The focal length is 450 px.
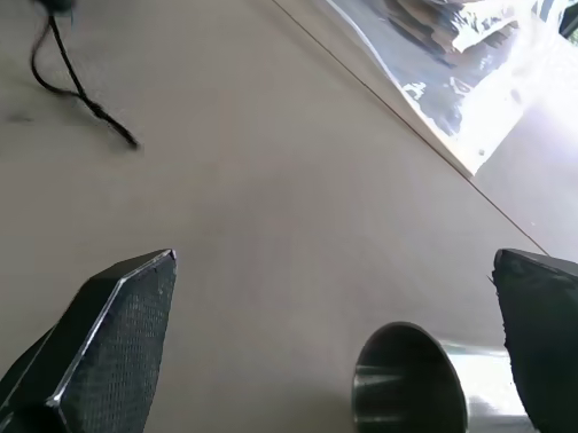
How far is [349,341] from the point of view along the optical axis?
0.193 metres

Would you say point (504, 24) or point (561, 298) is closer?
point (561, 298)

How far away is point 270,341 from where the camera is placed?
179 millimetres

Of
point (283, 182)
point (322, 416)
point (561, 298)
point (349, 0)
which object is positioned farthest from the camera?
point (349, 0)

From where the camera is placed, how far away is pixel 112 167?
0.191 m

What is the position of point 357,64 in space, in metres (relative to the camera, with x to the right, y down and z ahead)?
(0.049, -0.108, 0.323)

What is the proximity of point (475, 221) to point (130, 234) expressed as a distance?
201 millimetres

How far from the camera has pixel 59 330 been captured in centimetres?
6.5

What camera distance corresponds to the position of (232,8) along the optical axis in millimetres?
300

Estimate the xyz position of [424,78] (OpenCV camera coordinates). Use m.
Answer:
(0.099, -0.101, 0.330)

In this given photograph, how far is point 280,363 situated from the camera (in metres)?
0.175

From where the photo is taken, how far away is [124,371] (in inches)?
2.84

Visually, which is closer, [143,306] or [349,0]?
[143,306]

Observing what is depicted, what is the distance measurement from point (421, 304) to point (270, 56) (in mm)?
177

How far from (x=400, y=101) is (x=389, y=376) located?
203 mm

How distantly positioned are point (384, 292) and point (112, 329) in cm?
16.4

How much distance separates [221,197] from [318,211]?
5.0 cm

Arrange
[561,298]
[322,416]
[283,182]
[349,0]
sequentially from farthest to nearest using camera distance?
1. [349,0]
2. [283,182]
3. [322,416]
4. [561,298]

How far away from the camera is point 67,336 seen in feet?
0.210

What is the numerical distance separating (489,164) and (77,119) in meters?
0.260

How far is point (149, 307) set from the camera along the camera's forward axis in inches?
3.39

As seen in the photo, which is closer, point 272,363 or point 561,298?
point 561,298

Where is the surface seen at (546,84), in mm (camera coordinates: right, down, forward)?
(232, -120, 406)
